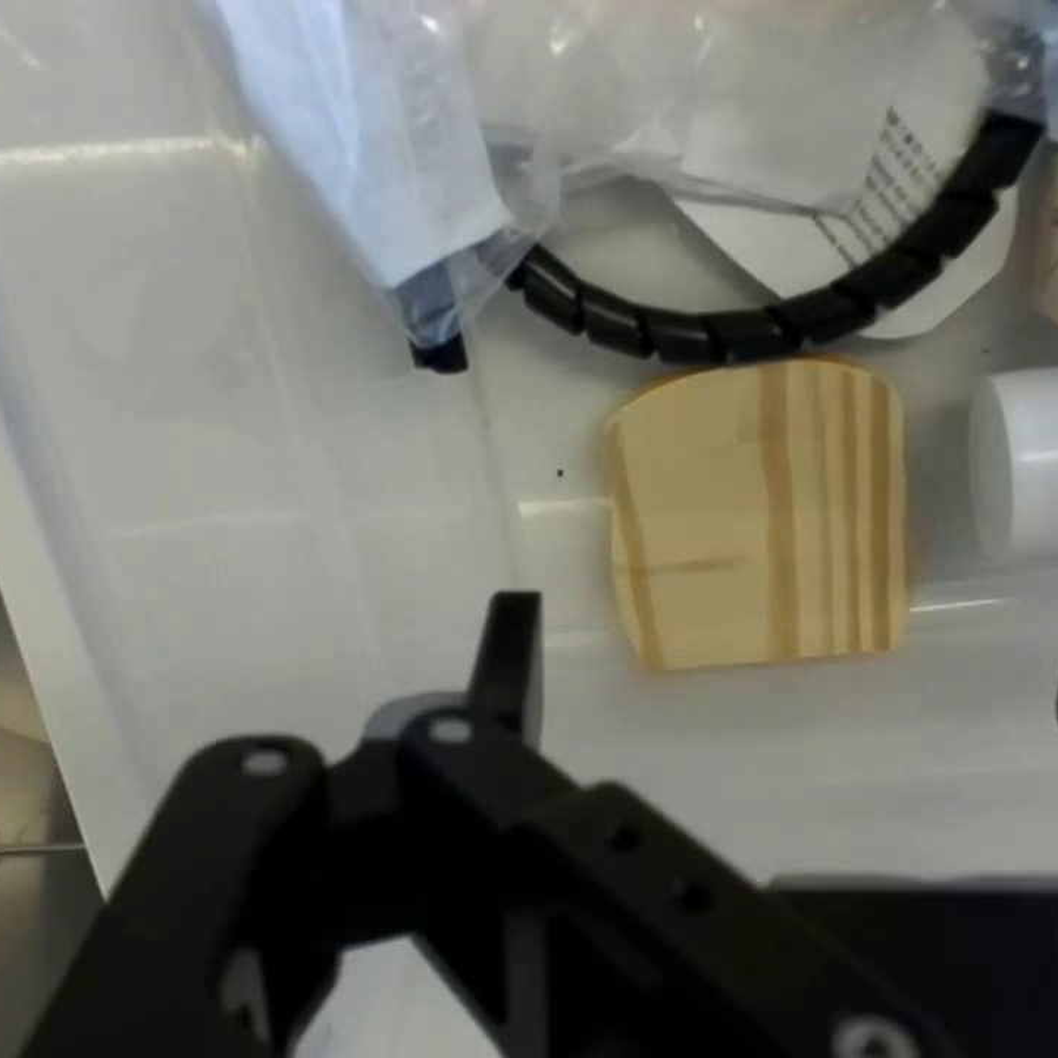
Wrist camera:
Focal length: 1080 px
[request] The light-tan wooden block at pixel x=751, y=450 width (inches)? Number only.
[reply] 2.6
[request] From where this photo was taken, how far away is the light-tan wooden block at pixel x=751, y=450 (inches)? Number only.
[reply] 9.2
